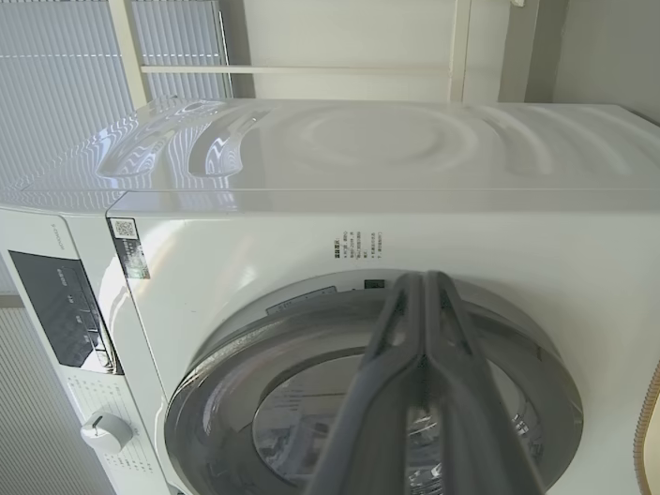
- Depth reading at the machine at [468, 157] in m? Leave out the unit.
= 0.477
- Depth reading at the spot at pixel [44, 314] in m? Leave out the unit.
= 0.513
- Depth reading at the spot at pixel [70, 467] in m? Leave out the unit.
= 1.925
